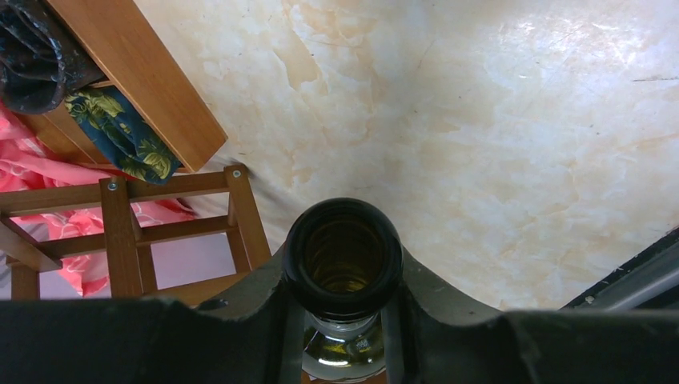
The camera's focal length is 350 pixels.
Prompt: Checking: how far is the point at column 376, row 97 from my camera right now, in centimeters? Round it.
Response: That's 22 centimeters.

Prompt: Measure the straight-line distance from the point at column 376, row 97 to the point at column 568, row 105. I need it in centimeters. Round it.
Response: My estimate is 10 centimeters.

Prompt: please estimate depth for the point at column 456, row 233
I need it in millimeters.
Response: Approximately 286 millimeters.

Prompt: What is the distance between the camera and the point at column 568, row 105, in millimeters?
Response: I'd estimate 172 millimeters.

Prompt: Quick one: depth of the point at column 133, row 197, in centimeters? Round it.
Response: I'd say 31 centimeters.

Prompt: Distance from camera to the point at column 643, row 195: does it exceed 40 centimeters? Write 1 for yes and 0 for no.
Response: 0

